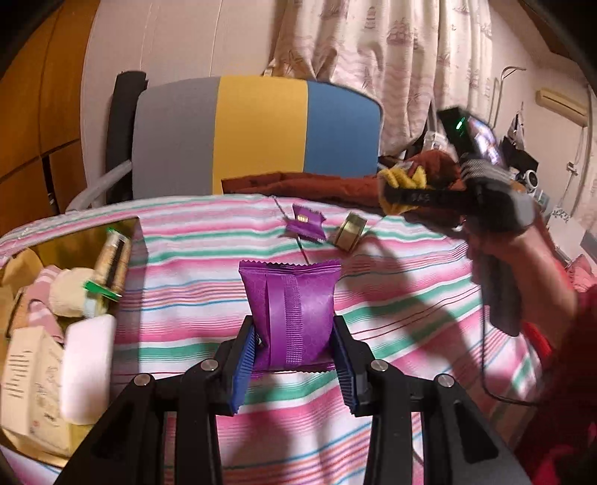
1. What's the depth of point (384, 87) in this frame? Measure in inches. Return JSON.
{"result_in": 35.8}
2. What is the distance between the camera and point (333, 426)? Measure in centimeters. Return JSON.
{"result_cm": 12.9}
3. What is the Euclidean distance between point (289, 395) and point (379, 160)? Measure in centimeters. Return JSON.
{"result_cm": 130.3}
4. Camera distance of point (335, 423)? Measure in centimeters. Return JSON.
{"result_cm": 13.1}
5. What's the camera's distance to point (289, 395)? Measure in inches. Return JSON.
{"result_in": 5.8}
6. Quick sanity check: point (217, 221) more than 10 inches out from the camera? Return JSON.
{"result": true}
